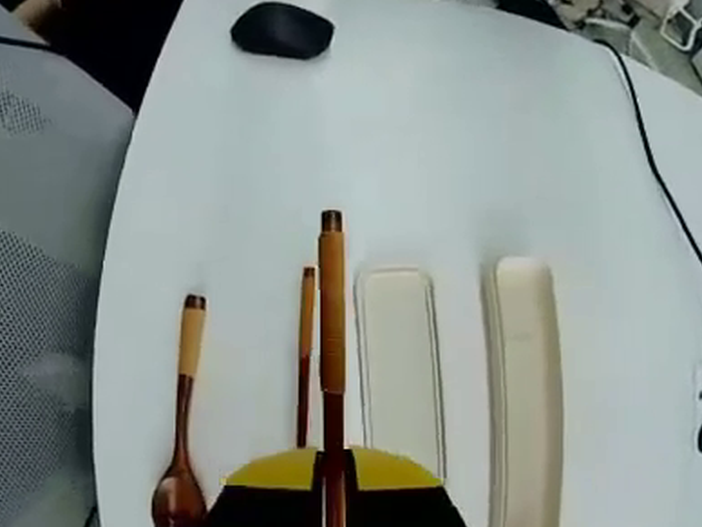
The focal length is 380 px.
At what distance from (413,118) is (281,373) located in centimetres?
23.9

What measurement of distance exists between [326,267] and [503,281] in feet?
0.635

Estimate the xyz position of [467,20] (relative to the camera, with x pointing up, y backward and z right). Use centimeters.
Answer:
(29.3, -38.0, 14.5)

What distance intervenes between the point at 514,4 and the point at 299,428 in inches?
79.79

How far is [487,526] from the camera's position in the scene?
8.95 inches

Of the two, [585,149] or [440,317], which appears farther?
[585,149]

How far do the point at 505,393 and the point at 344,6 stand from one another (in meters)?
0.418

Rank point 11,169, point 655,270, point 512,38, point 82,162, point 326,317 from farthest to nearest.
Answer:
point 512,38 > point 655,270 > point 82,162 > point 11,169 > point 326,317

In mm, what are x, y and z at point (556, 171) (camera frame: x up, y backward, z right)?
(90, -324, 198)

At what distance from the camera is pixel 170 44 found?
0.326 meters

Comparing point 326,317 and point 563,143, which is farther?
point 563,143

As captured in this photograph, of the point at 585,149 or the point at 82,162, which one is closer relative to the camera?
the point at 82,162

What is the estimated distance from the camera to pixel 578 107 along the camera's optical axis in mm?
358

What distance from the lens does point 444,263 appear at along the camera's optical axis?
283 mm

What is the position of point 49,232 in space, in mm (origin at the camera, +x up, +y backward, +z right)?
(27, -232, -236)

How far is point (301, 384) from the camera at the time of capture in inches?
9.64

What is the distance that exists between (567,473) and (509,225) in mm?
215

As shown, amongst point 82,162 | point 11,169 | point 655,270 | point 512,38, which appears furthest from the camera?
point 512,38

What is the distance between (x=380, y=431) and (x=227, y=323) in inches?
5.12

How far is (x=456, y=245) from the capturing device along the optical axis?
0.946 feet

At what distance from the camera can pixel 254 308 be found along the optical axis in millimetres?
258

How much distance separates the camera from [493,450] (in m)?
0.246

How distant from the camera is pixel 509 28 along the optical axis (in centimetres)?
38.7
